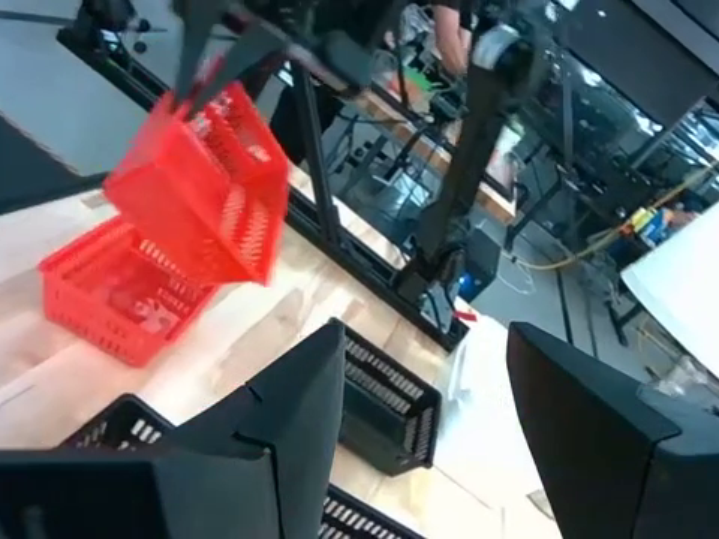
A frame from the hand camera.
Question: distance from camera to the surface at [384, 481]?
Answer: 47.4 cm.

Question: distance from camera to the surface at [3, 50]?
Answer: 222.3 cm.

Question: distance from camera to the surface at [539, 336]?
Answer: 9.4 cm.

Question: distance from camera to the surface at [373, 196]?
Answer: 280.6 cm.

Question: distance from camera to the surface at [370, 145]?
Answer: 284.8 cm.

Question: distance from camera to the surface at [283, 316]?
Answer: 57.0 cm.

